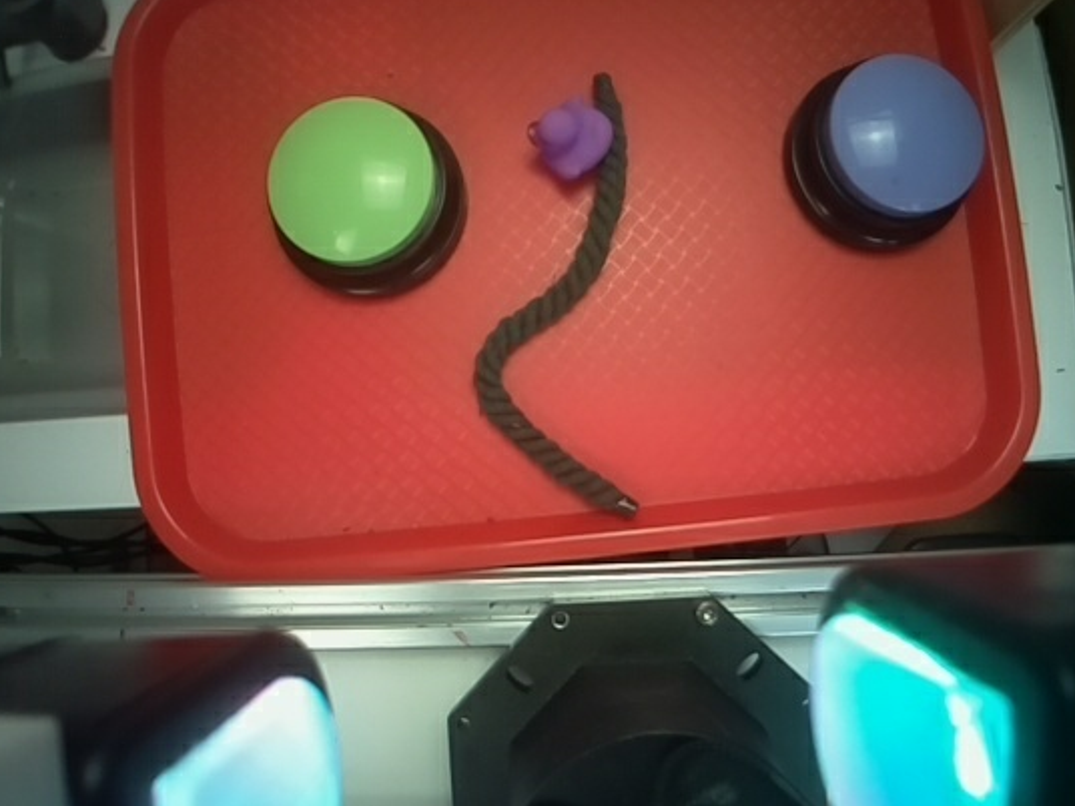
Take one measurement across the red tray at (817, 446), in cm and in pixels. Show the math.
Actual size ≈ 41.1 cm
Opposite edges: (122, 270), (1017, 220)
Apparent size = √((1017 − 122)² + (270 − 220)²) = 896 px
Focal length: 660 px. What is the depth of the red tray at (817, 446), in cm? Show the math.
Distance = focal length × actual size / apparent size = 660 × 41.1 / 896 = 30.3 cm
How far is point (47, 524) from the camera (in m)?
0.299
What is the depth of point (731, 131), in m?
0.306
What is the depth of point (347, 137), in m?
0.264
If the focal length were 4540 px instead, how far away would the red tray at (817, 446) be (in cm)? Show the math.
Distance = focal length × actual size / apparent size = 4540 × 41.1 / 896 = 208.3 cm
